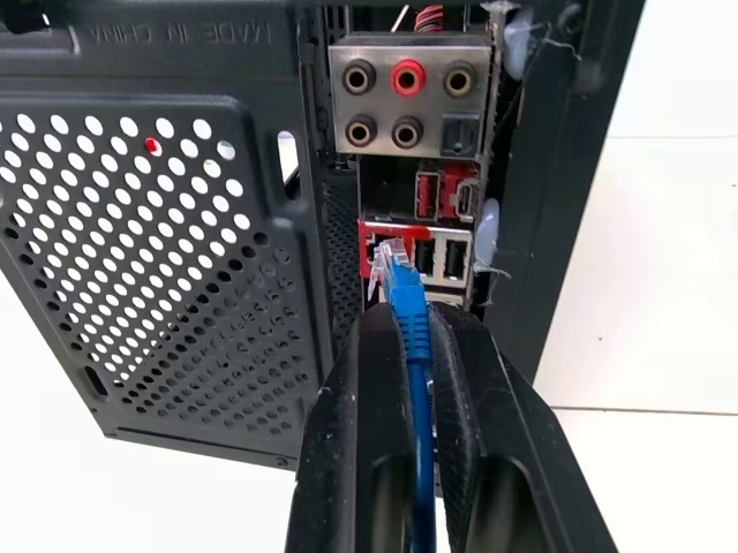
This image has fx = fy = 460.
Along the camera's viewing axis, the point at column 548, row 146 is 103 millimeters out.
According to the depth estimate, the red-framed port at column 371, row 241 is 127 millimeters from the camera.
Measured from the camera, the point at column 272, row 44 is 98 millimeters away.
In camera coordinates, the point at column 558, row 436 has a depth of 62 millimeters.
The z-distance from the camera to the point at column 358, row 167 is 118 millimeters.
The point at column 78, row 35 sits 103 millimeters from the camera.
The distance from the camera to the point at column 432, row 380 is 81 millimeters.
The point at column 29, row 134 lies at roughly 120 millimeters from the camera.
